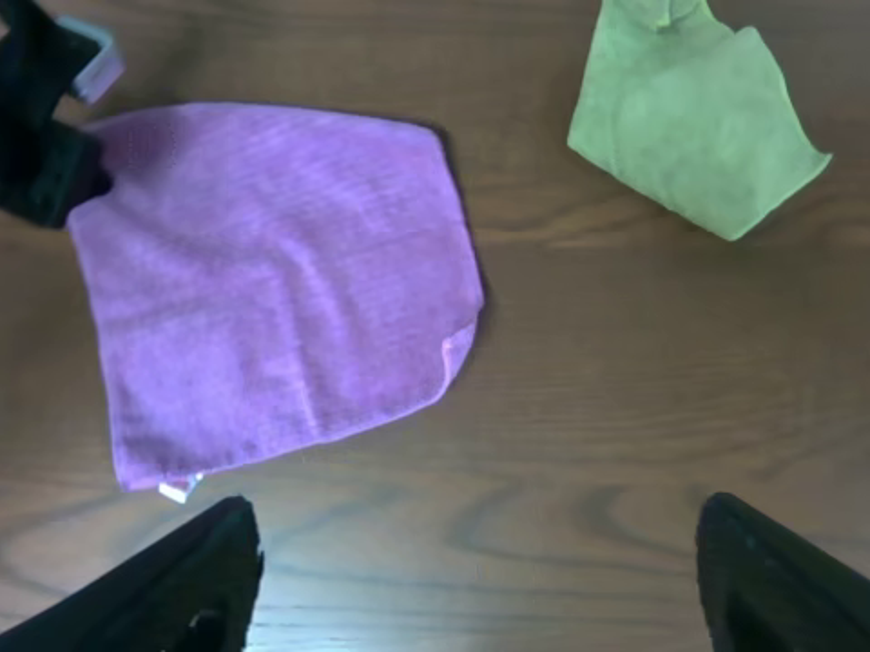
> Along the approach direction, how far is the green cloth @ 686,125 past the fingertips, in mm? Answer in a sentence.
The approach-axis offset between the TCP and the green cloth @ 686,125 is 399 millimetres.
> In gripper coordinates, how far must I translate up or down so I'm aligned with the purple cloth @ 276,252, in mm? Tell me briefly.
Shift 68 millimetres down.
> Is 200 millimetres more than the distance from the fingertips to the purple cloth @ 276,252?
no
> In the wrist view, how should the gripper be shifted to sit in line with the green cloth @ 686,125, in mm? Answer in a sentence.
For a straight-on approach to the green cloth @ 686,125, shift the end effector 163 millimetres to the right and 23 millimetres up.
